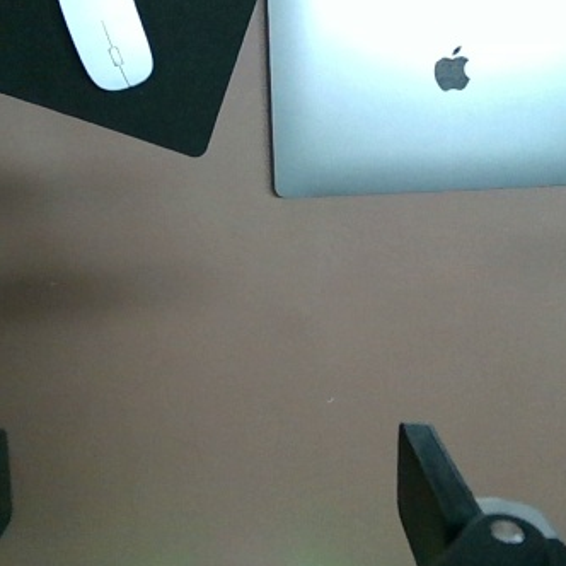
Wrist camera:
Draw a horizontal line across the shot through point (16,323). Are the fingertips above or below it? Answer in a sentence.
The fingertips appear below point (16,323) in the shot.

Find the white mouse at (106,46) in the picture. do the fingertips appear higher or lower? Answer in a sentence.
The fingertips are lower in the picture.

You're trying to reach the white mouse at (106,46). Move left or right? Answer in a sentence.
From the hand's current position, the white mouse at (106,46) is to the left.

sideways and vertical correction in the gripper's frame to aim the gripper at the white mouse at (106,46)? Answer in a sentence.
The sideways and vertical offset from the gripper's axis to the white mouse at (106,46) is 105 millimetres to the left and 146 millimetres up.

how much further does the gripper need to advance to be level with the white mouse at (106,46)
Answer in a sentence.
Measured along the approach axis, the fingertips are short of the white mouse at (106,46) by 380 millimetres.

